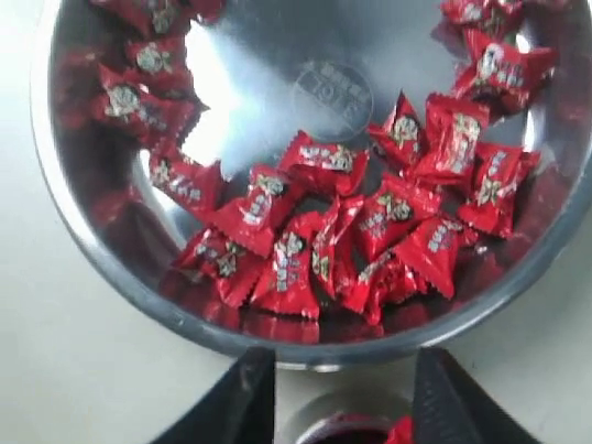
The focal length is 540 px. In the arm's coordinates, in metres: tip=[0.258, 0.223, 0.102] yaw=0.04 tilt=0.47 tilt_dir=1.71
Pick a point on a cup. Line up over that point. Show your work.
Cup: at (320, 442)
Going straight down, the gripper lands at: (355, 352)
Offset right in the picture ≈ -0.009 m
Offset up in the picture ≈ -0.022 m
Picture right, in the arm's axes = (cos(yaw), sin(yaw)) = (cos(0.04), sin(0.04)) = (0.999, 0.040)
Picture up, in the arm's axes = (-sin(yaw), cos(yaw)) = (-0.040, 0.999)
Move = offset right × picture right + offset up × picture up = -0.009 × (0.999, 0.040) + (-0.022) × (-0.040, 0.999) = (-0.008, -0.022) m
New position = tip + move = (0.258, 0.223) + (-0.008, -0.022) = (0.250, 0.201) m
Length of the move = √((-0.008)² + (-0.022)²) = 0.023 m
Lined up before moving (within 0.02 m)? 0.023 ≥ 0.02, so no
